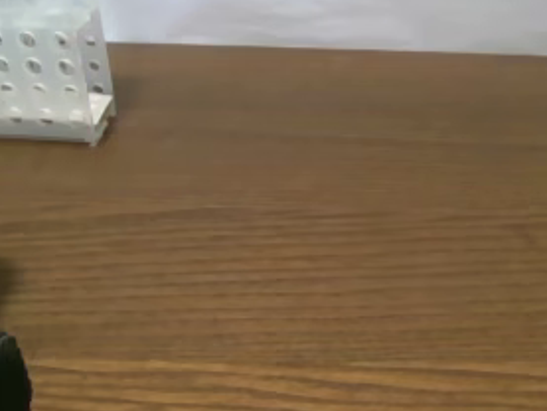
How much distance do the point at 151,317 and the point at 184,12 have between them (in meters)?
0.36

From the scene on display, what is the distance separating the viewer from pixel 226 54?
0.60 m

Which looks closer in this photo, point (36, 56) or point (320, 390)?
point (320, 390)

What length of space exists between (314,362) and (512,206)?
18.3 centimetres

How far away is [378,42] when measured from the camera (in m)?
0.61

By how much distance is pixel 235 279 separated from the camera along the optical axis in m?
0.36

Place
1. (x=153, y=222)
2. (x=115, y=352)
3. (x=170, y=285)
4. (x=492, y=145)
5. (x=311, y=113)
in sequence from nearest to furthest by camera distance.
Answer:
(x=115, y=352), (x=170, y=285), (x=153, y=222), (x=492, y=145), (x=311, y=113)

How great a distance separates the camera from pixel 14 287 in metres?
0.36

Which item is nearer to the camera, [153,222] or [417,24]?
[153,222]

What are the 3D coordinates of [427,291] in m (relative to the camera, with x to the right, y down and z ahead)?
(0.085, 0.047, 0.349)

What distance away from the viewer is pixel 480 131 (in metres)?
0.49

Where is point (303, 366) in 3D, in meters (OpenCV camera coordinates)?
(0.015, 0.076, 0.311)

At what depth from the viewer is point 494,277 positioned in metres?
0.36

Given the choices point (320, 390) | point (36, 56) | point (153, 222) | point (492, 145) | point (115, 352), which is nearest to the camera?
point (320, 390)

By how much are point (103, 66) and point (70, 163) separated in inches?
3.03

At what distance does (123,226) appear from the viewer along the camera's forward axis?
402 mm

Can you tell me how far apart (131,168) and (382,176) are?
0.17 meters

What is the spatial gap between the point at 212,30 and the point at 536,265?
15.11 inches

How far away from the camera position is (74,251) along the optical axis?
0.38 meters

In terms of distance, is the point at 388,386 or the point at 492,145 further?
the point at 492,145

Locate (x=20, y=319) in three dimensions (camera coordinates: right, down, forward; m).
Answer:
(-0.126, 0.057, 0.342)

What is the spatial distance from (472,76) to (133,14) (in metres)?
0.32

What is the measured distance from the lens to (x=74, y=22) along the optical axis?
442 mm
